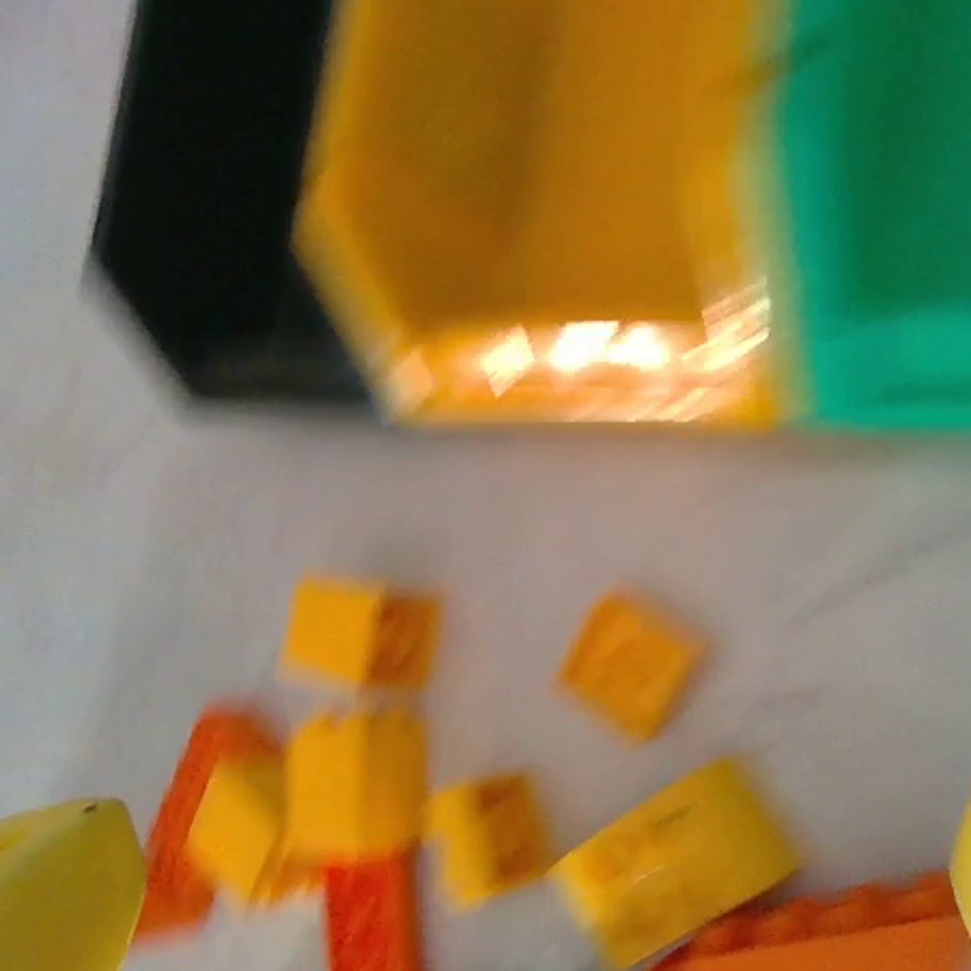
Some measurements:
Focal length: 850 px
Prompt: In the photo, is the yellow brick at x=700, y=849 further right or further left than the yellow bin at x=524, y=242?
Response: right

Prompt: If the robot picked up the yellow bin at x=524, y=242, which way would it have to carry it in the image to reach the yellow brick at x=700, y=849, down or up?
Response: down

